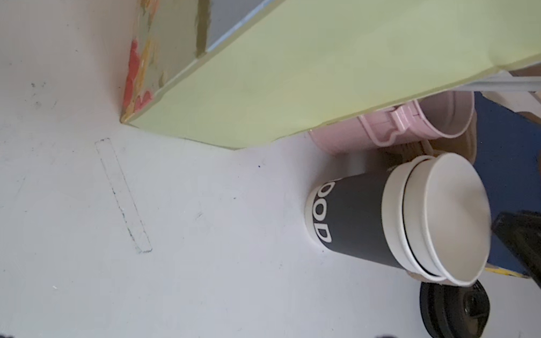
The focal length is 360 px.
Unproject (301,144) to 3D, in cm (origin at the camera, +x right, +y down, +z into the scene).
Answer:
(2.8, -2.4, 38.5)

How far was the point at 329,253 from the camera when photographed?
0.39 metres

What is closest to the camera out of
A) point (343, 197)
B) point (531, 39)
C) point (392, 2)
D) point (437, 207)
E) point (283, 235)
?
point (392, 2)

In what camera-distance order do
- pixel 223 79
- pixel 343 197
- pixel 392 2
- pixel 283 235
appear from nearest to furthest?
pixel 392 2, pixel 223 79, pixel 343 197, pixel 283 235

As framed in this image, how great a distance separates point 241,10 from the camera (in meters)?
0.14

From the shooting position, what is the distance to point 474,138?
456 mm

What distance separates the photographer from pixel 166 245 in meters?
0.28

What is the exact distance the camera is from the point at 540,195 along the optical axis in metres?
0.59

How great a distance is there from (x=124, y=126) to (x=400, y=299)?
36.2cm

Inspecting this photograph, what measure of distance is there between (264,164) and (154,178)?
113 millimetres

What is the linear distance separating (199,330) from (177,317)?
0.078 feet

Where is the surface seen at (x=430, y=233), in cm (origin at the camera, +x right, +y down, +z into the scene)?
(10.6, 4.1, 27.8)

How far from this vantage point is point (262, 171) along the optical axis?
1.149ft

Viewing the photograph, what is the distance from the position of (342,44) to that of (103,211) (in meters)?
0.20

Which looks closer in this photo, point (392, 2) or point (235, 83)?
point (392, 2)

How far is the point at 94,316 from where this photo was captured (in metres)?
0.24

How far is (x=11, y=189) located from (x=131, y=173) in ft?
0.28

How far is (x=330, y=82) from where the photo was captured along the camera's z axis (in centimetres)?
19.1

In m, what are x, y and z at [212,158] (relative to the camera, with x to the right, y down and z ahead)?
(-0.053, -0.009, 0.316)

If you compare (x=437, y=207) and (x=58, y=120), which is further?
(x=437, y=207)

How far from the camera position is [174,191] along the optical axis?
290 mm

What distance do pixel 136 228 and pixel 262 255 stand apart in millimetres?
124

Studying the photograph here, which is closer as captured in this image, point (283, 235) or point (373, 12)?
point (373, 12)
